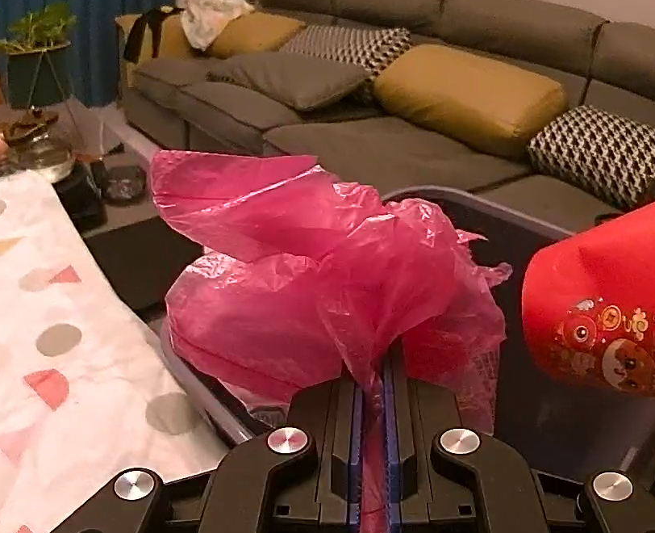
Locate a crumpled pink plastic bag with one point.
315,276
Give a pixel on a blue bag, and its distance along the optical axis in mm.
no blue bag visible
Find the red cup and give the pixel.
645,317
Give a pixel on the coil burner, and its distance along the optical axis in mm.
not found
